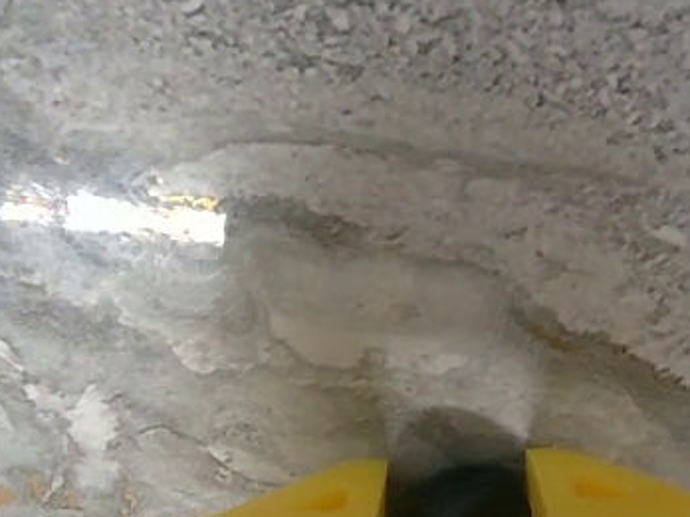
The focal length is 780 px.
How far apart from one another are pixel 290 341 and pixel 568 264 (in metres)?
0.031

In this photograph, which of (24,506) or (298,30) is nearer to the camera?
(298,30)

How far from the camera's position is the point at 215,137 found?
7.4 cm

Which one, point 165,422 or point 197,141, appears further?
point 165,422

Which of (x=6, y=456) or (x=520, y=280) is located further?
(x=6, y=456)

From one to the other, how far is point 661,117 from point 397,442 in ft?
0.158

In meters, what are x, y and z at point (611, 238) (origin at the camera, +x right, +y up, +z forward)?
(0.026, 0.002, 0.074)

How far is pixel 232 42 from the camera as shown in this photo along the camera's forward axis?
0.068 metres

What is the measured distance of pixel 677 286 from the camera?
0.076m

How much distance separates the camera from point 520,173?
72mm

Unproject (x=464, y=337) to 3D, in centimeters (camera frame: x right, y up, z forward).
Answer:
(1.3, -0.8, 8.3)

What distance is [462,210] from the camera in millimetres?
75

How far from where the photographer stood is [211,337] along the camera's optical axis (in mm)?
87

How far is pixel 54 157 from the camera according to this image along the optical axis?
7.7 centimetres

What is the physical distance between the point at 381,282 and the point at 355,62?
23mm

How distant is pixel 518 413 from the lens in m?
0.088

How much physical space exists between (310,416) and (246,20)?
1.80 inches

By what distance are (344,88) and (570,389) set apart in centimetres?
4.2

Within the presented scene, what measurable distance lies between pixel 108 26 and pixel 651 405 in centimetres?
6.8

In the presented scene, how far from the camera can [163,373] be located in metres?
0.090

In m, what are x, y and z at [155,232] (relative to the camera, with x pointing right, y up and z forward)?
(-0.019, 0.003, 0.080)
